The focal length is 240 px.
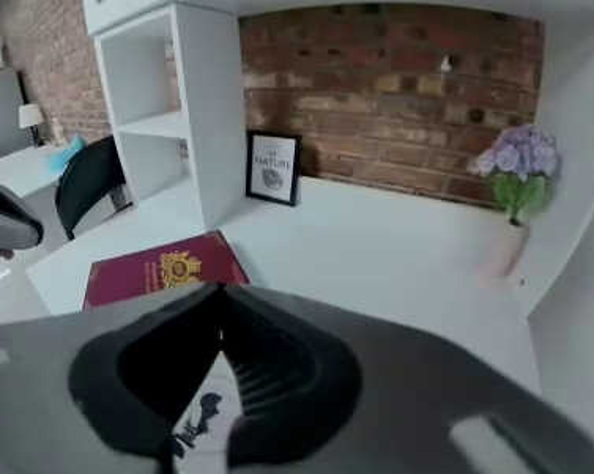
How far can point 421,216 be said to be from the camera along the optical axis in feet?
1.976

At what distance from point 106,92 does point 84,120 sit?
37.58 inches

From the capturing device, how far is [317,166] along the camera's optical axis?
2.254ft

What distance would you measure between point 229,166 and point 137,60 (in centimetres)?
39.7

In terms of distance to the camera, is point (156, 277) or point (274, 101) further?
point (274, 101)

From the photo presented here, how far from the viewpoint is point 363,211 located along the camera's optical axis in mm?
637

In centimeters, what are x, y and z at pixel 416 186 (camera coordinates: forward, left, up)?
(64.2, -32.5, 11.9)

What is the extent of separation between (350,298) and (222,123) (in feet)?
1.477

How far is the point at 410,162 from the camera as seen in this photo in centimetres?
60.9

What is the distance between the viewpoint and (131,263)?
38.5 centimetres

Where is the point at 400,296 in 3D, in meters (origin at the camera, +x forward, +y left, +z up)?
(0.475, -0.196, -0.116)

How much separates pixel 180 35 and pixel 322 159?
1.608 feet

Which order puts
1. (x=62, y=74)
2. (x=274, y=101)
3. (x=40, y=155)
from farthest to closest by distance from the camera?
(x=40, y=155) → (x=62, y=74) → (x=274, y=101)

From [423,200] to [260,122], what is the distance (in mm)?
485

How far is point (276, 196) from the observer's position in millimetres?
673

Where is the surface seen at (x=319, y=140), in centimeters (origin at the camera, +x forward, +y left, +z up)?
(63.7, -7.0, 25.9)

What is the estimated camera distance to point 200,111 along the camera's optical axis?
39.5 cm

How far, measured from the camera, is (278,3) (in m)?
0.338

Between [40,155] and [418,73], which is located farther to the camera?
[40,155]

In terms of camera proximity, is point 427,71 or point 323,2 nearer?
point 323,2

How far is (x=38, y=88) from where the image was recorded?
0.865 metres

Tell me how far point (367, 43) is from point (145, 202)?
29.42 inches

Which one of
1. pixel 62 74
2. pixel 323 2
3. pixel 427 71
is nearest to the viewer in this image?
pixel 323 2
